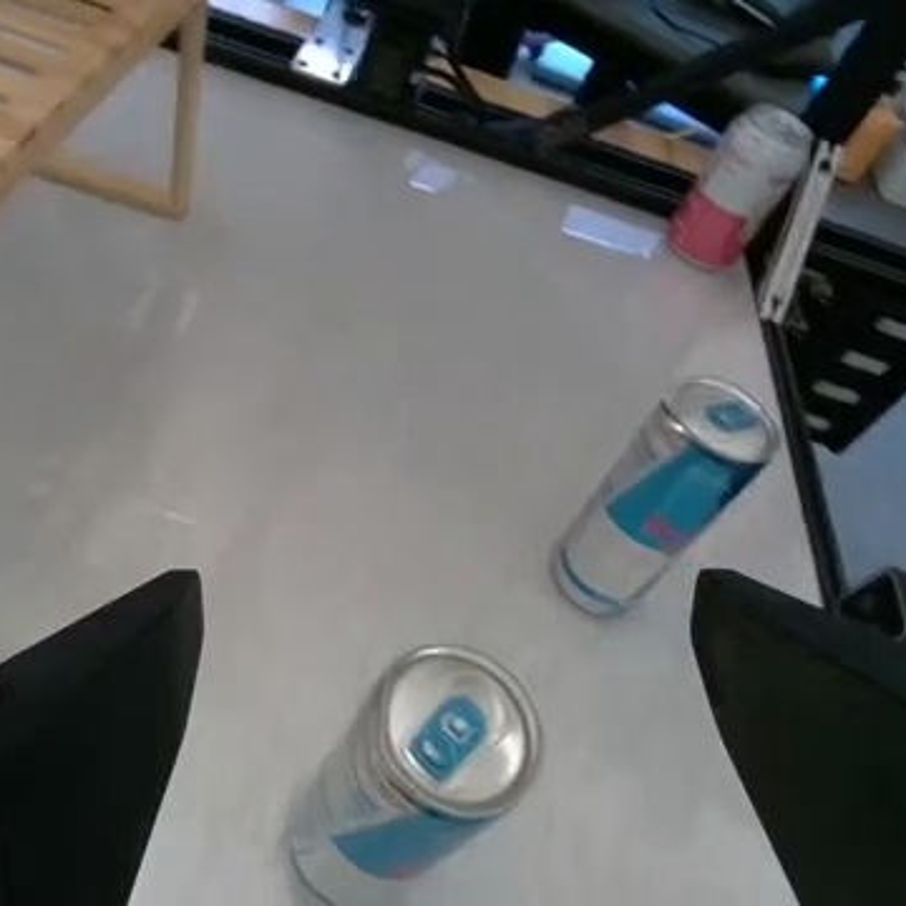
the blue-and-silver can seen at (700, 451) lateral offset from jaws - 13cm to the right
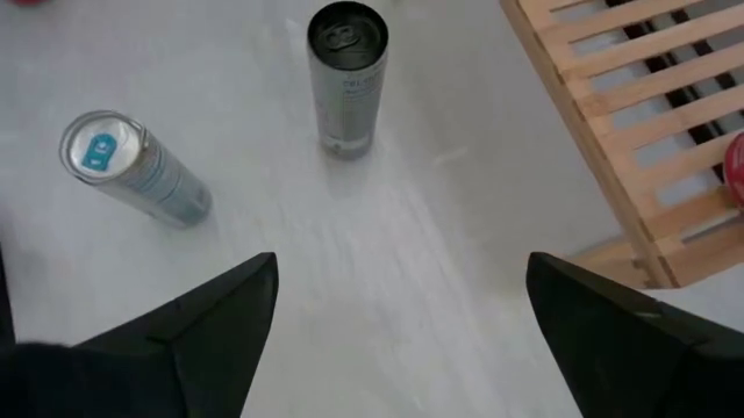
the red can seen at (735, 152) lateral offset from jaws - 21cm to the right
